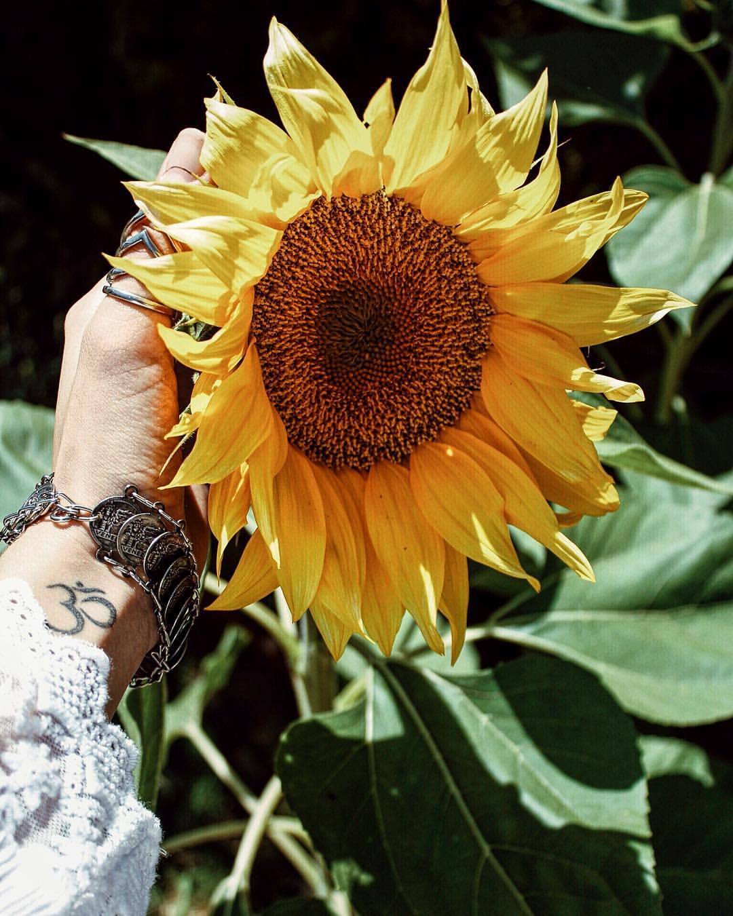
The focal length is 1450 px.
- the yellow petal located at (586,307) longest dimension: 77 millimetres.
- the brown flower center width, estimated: 97 millimetres.
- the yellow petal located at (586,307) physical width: 24 millimetres.
